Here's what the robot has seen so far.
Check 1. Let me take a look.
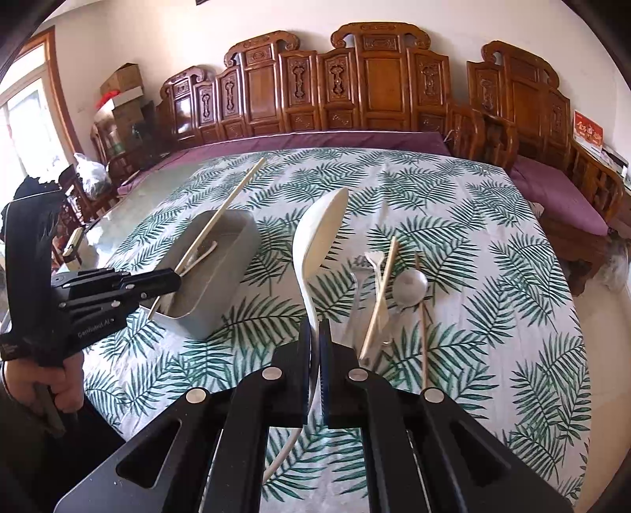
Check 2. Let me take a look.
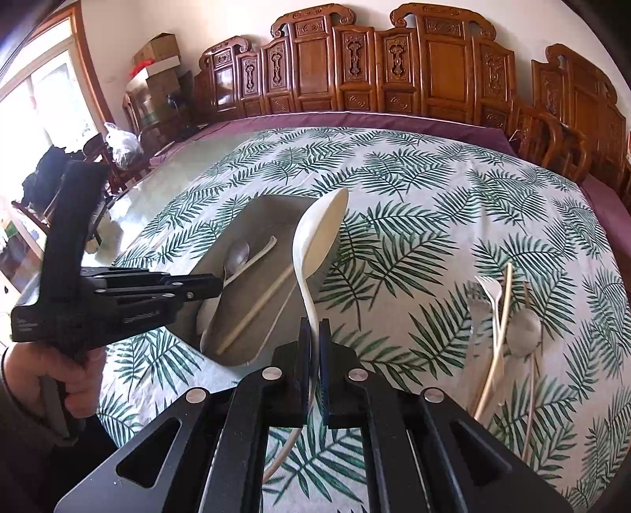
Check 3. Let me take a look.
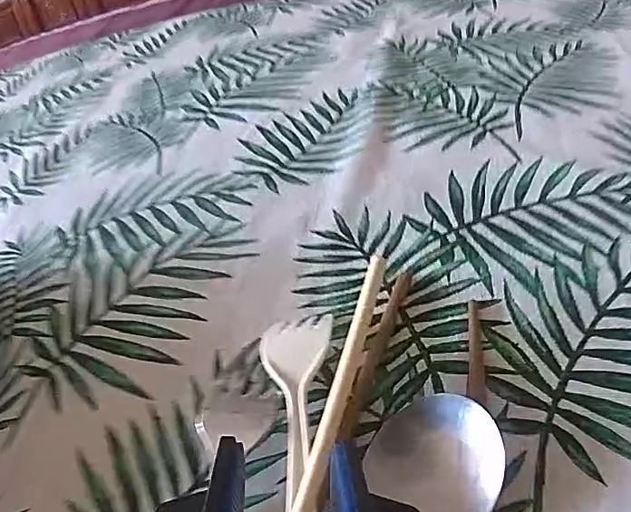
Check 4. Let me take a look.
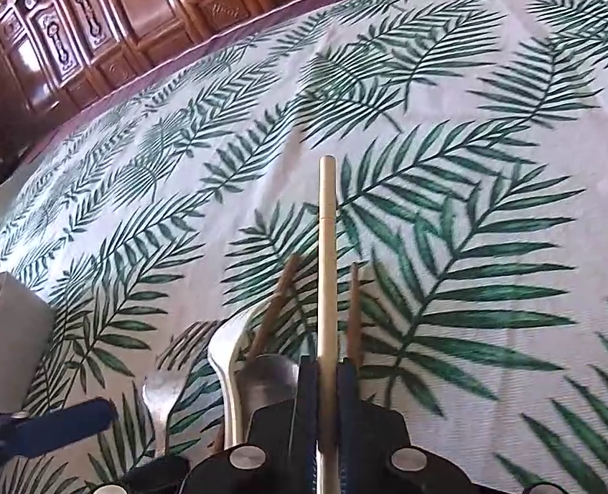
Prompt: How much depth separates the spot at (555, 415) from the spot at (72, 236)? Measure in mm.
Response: Looks like 273 millimeters.

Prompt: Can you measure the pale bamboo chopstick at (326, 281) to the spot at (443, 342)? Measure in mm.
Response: Just about 53 millimeters.

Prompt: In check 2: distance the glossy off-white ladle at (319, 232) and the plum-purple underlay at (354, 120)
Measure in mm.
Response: Estimated: 1037 millimeters.

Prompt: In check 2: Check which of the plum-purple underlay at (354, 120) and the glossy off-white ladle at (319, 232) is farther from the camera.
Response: I'd go with the plum-purple underlay.

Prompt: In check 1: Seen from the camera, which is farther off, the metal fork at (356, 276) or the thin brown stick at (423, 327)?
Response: The metal fork, I'd say.

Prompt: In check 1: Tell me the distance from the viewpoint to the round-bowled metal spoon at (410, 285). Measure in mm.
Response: I'd say 282 millimeters.

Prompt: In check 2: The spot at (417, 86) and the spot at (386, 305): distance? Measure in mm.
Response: About 1161 millimeters, straight-line.

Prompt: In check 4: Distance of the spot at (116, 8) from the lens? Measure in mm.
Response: 1226 millimeters or so.

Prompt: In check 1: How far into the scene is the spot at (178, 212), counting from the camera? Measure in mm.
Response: I'd estimate 532 millimeters.

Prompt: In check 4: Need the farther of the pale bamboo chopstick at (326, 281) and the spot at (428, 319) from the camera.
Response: It's the spot at (428, 319).

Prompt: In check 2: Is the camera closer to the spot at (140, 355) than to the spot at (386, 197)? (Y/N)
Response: Y

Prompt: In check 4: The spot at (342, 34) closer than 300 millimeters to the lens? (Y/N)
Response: N

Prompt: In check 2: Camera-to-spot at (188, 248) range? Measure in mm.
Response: The camera is 354 millimeters from the spot at (188, 248).

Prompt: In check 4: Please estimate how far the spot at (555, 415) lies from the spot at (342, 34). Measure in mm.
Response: approx 384 millimeters

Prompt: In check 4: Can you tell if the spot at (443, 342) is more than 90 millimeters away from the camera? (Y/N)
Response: Y

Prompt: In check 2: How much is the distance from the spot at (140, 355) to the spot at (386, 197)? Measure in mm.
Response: 415 millimeters

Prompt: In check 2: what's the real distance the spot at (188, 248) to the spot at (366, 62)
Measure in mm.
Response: 1209 millimeters or so.

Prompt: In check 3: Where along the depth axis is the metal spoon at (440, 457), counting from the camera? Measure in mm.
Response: That's 152 millimeters.

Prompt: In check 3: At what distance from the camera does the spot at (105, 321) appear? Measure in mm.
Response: It's about 243 millimeters away.

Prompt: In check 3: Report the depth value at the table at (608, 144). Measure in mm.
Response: 263 millimeters.

